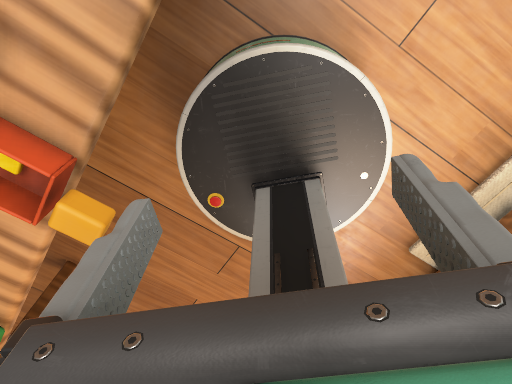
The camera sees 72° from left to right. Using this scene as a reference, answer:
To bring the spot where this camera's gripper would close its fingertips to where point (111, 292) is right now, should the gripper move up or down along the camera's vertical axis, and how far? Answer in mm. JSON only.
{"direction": "down", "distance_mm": 33}

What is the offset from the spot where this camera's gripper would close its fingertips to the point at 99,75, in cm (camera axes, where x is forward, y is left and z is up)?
(22.3, 17.9, 13.0)

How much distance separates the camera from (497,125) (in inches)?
45.30

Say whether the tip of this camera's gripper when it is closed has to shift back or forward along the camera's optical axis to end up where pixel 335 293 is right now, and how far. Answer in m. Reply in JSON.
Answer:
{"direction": "back", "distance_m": 0.090}

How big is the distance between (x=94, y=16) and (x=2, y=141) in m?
0.170

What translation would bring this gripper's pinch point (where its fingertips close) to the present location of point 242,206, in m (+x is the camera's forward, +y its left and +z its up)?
(0.849, 0.045, -0.040)

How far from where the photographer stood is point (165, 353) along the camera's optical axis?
0.229 feet

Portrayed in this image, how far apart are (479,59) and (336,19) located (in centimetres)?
45.1

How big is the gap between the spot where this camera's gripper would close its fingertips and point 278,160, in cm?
78.1

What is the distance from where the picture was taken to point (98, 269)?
123mm

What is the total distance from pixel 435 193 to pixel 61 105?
41.6 centimetres

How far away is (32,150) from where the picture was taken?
40.1cm

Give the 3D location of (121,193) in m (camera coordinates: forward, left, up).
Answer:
(1.320, 0.505, -0.006)

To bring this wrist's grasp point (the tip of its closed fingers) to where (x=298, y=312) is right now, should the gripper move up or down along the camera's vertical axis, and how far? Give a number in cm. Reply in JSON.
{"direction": "down", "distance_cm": 2.3}

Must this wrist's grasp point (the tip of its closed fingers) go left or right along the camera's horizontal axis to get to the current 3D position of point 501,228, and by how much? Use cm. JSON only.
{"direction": "right", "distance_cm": 6.3}

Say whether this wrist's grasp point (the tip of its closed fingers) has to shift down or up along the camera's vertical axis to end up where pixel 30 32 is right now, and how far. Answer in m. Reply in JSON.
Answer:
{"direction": "up", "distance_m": 0.169}

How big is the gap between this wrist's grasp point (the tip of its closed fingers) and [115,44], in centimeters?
30.3

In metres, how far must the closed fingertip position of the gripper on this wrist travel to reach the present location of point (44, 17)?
0.349

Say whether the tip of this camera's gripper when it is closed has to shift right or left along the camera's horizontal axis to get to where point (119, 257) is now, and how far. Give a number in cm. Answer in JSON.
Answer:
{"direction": "left", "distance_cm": 5.7}

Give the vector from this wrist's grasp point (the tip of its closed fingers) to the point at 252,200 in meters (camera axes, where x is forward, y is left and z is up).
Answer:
(0.839, 0.016, -0.022)
